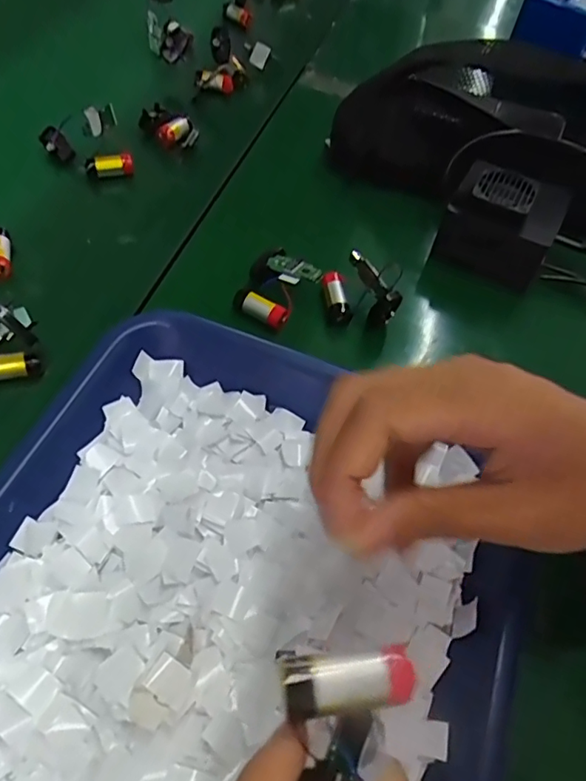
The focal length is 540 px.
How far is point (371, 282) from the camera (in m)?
0.353
